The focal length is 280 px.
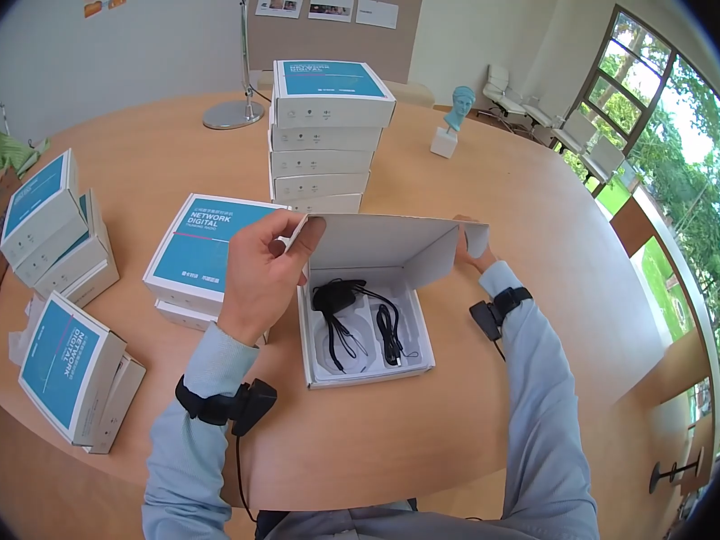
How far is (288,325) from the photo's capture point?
1.289ft

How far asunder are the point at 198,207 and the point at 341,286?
10.25 inches

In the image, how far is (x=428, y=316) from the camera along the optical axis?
453 millimetres

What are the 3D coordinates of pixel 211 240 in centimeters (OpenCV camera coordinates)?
(-20.4, -4.1, 34.1)

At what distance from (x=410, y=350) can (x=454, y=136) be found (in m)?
0.65

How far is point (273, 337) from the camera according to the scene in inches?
15.23

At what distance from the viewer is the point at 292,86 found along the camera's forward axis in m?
0.33

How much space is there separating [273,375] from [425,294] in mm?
281

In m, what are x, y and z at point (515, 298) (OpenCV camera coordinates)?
(0.238, 0.043, 0.375)

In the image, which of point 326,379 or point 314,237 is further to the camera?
point 326,379

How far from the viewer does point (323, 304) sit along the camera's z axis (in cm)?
43.2

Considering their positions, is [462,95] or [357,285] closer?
[357,285]

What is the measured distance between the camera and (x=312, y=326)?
36.8 centimetres

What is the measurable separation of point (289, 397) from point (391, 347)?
0.17 m

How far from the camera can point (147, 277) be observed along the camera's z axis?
28.6 centimetres

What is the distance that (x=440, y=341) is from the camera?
42.6cm

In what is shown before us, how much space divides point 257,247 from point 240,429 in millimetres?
202

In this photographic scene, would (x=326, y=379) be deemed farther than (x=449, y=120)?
No

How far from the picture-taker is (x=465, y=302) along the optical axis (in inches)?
19.04

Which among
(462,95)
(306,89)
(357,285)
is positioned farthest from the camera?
(462,95)

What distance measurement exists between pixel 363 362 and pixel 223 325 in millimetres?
229

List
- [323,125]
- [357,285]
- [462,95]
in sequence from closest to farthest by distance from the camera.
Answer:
[323,125] < [357,285] < [462,95]

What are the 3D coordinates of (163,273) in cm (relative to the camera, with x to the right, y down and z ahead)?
(-25.7, 0.5, 29.7)
